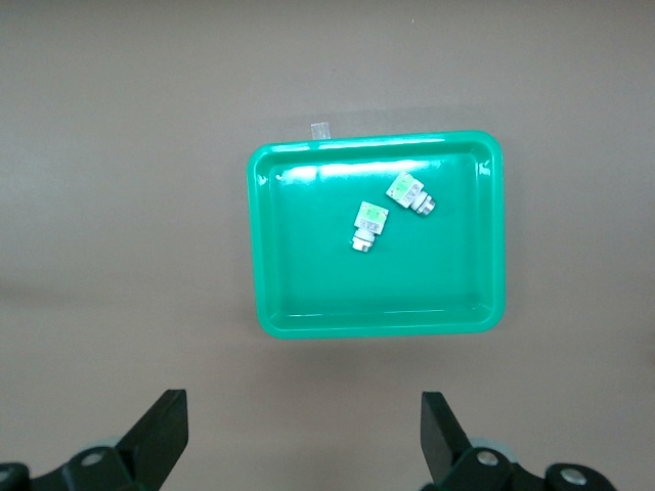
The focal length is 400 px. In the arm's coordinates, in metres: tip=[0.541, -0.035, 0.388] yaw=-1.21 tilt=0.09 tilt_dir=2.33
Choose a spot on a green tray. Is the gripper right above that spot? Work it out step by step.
Green tray: pixel (430, 286)
Going straight down, the gripper lands at: (346, 259)
Offset right in the picture ≈ 0.117 m
Offset up in the picture ≈ -0.040 m
Picture right, in the arm's axes = (cos(yaw), sin(yaw)) = (cos(-1.21), sin(-1.21)) = (0.353, -0.936)
Picture up, in the arm's axes = (-sin(yaw), cos(yaw)) = (0.936, 0.353)
Move = offset right · picture right + offset up · picture up = 0.117 · (0.353, -0.936) + (-0.040) · (0.936, 0.353) = (0.004, -0.124) m
Target = tip + move = (0.541, -0.035) + (0.004, -0.124) = (0.545, -0.159) m
Length of the move = √(0.004² + (-0.124)²) = 0.124 m
Lined up (within 0.02 m)? 0.124 ≥ 0.02, so no
